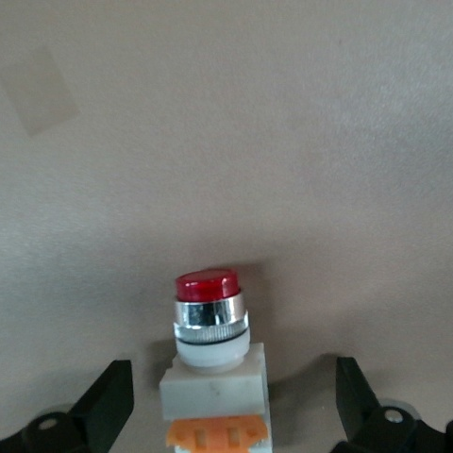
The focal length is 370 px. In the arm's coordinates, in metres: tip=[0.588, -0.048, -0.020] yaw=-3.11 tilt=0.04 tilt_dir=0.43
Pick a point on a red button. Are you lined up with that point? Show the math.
Red button: at (211, 363)
Spot straight below the gripper: (235, 368)
Error right in the image ≈ -0.006 m
Error up in the image ≈ 0.016 m
Image right, in the arm's axes = (cos(yaw), sin(yaw)) = (cos(-3.11), sin(-3.11)) = (-1.000, -0.032)
Image up, in the arm's axes = (-sin(yaw), cos(yaw)) = (0.032, -1.000)
Move = error right × image right + error up × image up = -0.006 × (-1.000, -0.032) + 0.016 × (0.032, -1.000) = (0.007, -0.016) m
New position = tip + move = (0.588, -0.048) + (0.007, -0.016) = (0.595, -0.064) m
Length of the move = √(0.007² + (-0.016)²) = 0.017 m
Lined up (within 0.02 m)? 0.017 < 0.02, so yes
